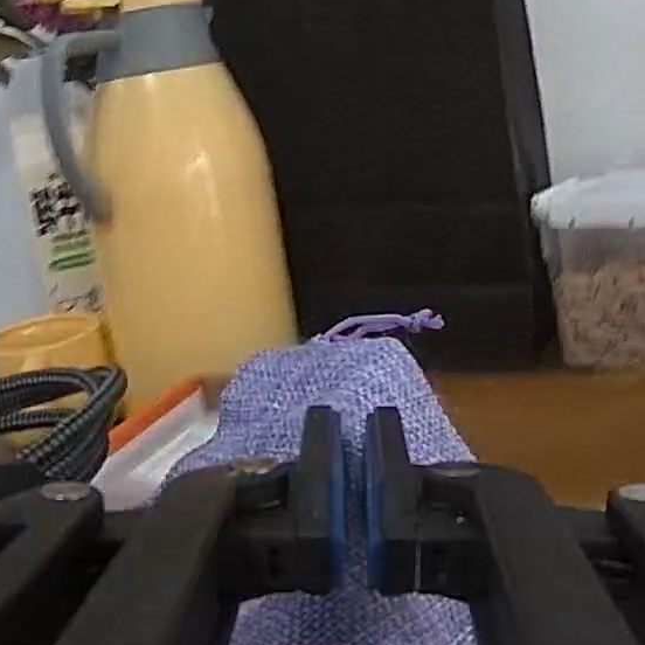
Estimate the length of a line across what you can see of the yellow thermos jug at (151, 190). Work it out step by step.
Real span ≈ 13.2 cm
Edges: (85, 210), (267, 157)
Span in pixels = √((267 − 85)² + (210 − 157)²) = 190 px
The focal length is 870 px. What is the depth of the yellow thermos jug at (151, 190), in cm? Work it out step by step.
Distance from the camera = focal length × real span ÷ span in pixels = 870 × 13.2 ÷ 190 = 60.4 cm
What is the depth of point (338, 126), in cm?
67.4
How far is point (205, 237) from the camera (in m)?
0.583
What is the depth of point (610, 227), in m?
0.574
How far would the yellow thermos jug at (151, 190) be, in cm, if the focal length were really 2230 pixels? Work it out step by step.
Distance from the camera = focal length × real span ÷ span in pixels = 2230 × 13.2 ÷ 190 = 154.9 cm
